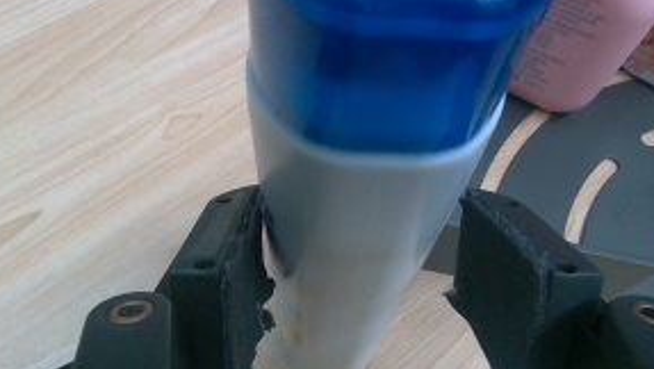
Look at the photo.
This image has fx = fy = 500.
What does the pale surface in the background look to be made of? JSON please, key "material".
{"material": "wood or wood-effect laminate"}
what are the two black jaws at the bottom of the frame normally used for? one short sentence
They are used to grip and hold objects.
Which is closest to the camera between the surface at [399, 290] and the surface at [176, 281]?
surface at [176, 281]
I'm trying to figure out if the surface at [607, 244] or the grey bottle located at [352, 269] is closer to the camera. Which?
grey bottle located at [352, 269]
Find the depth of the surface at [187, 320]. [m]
0.08
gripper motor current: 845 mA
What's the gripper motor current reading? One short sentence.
The gripper motor current is 845 mA.
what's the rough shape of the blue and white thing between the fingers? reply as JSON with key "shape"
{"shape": "tapered cylinder"}
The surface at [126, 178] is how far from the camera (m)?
0.22
